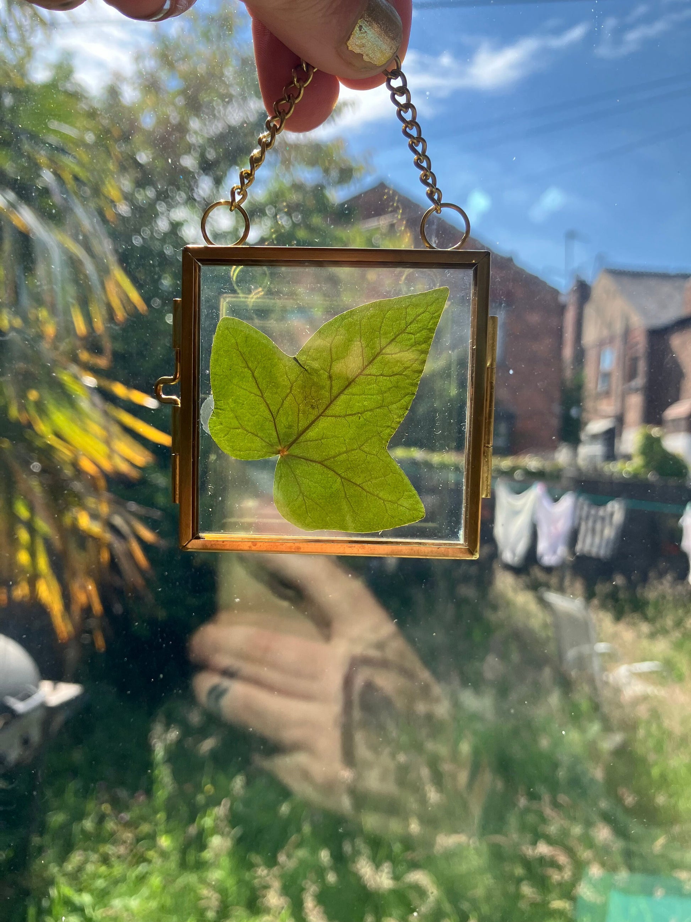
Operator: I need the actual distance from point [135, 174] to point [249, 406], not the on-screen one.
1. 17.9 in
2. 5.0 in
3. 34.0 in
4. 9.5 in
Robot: 2
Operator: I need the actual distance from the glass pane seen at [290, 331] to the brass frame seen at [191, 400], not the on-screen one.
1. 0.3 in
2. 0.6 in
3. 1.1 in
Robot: 3
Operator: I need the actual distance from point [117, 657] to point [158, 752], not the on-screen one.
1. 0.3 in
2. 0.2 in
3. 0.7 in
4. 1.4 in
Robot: 4
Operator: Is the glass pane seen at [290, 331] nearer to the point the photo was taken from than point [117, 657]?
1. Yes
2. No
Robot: 1
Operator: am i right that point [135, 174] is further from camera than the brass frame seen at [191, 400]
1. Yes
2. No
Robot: 1
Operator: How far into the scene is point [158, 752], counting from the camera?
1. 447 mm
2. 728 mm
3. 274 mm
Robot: 3
